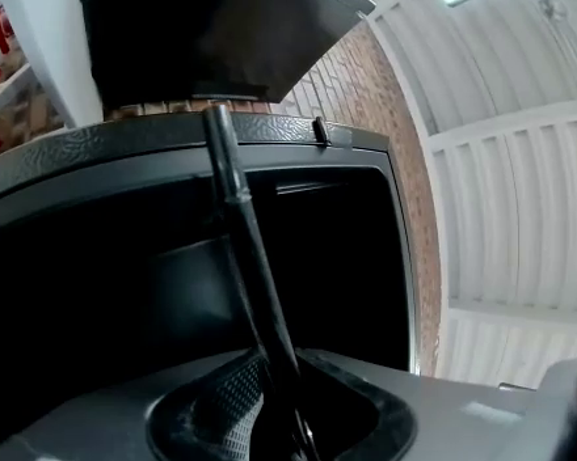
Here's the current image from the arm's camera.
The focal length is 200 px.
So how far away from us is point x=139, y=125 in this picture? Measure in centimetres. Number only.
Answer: 7.0
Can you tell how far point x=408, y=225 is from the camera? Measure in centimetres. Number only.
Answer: 19.5
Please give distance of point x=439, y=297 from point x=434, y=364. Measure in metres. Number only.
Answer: 0.692
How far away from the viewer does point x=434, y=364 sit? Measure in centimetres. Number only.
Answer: 133.7
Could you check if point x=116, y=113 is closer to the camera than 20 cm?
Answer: No.
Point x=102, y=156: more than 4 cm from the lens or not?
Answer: Yes.
